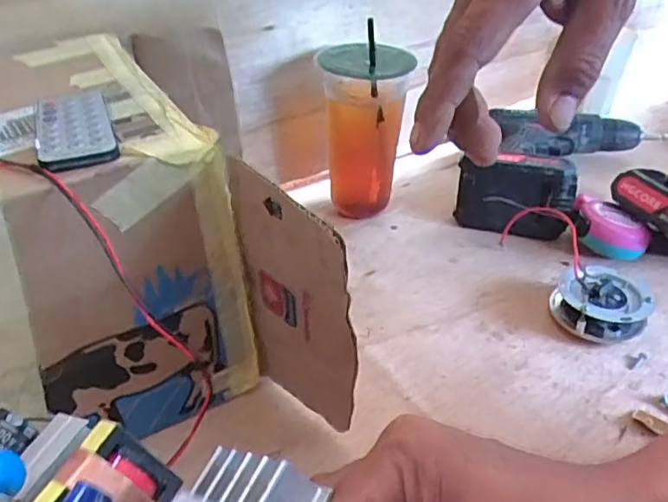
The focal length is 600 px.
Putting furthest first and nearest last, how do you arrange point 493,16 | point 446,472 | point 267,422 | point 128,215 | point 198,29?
point 198,29 → point 267,422 → point 128,215 → point 493,16 → point 446,472

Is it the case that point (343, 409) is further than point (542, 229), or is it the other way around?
point (542, 229)

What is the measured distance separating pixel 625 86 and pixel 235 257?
0.77m

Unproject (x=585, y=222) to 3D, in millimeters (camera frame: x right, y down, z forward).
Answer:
(224, -25, 533)

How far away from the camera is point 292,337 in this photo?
15.02 inches

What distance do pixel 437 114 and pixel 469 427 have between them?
0.23m

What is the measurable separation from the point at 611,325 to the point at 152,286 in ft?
1.11

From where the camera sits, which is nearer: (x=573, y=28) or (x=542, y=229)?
(x=573, y=28)

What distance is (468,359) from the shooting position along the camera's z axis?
17.78 inches

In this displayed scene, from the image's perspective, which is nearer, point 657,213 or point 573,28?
point 573,28

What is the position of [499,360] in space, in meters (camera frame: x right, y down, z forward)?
(0.126, 0.083, 0.454)

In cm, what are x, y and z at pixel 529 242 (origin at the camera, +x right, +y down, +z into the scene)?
(18.7, -0.8, 57.0)

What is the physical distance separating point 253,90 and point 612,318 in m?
0.36

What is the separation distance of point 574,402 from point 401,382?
0.12m

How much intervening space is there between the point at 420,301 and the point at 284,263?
20.2 centimetres

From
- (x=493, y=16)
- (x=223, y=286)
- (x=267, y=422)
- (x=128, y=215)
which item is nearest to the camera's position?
(x=493, y=16)

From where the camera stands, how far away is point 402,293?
0.52 m

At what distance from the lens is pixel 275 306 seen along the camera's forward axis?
1.219 ft

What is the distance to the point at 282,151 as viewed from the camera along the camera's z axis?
611 mm

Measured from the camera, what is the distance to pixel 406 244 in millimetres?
575

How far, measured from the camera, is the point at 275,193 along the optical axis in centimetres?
30.5

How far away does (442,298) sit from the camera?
20.14 inches

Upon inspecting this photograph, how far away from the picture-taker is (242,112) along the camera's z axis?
55.6 cm
